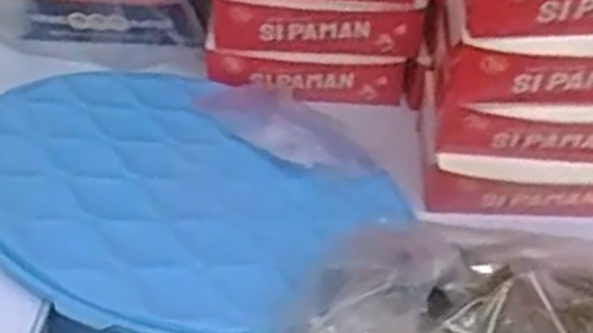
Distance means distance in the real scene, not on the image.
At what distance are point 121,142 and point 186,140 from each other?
2.21 inches

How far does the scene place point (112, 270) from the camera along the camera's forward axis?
534 millimetres

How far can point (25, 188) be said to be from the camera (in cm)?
59.0

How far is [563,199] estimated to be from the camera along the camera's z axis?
2.297 feet

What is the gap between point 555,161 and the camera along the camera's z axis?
26.83 inches

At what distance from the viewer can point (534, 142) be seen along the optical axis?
66.5 cm

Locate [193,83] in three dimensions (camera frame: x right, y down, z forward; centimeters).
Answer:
(-9.1, -7.3, 77.5)

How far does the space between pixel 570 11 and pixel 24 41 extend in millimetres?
537

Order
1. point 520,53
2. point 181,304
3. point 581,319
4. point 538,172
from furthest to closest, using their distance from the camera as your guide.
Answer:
point 538,172
point 520,53
point 181,304
point 581,319

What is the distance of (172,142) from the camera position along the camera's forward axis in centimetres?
68.6

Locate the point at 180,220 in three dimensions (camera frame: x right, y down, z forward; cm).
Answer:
(-7.9, 3.7, 60.0)

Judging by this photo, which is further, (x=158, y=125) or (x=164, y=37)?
(x=164, y=37)

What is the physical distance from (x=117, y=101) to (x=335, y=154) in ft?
0.60

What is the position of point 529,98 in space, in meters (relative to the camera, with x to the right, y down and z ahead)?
(0.167, -0.048, 0.627)

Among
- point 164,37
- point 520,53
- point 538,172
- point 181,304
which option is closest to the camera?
point 181,304

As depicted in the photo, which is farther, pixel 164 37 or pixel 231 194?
pixel 164 37

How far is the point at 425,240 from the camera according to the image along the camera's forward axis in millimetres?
526

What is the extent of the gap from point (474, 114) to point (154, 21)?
0.34 m

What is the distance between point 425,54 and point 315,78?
3.90 inches

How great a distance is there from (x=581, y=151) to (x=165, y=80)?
14.00 inches

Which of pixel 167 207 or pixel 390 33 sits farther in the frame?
pixel 390 33

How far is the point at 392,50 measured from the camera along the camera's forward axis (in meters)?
0.76

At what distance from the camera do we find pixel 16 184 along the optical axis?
59.2 centimetres
